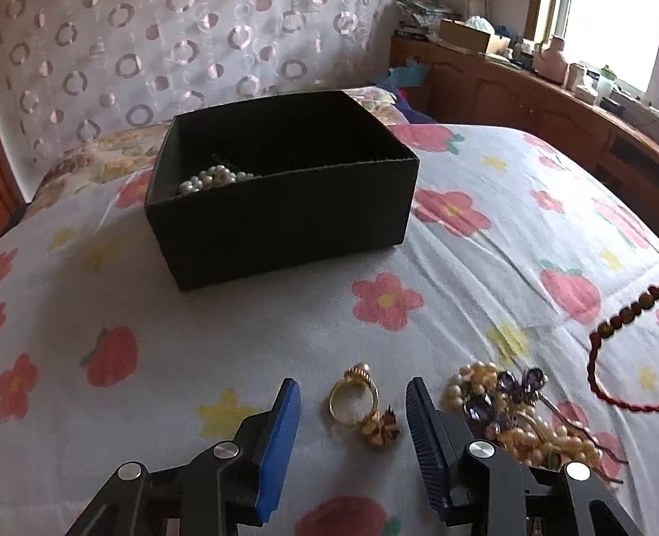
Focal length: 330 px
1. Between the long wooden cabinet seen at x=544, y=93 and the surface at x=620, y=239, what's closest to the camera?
the surface at x=620, y=239
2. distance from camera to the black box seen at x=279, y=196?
about 140 mm
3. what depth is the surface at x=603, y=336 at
about 89 mm
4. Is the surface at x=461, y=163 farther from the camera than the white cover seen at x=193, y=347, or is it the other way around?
the surface at x=461, y=163
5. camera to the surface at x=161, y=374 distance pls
about 129 mm
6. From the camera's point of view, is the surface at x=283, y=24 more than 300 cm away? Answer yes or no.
no
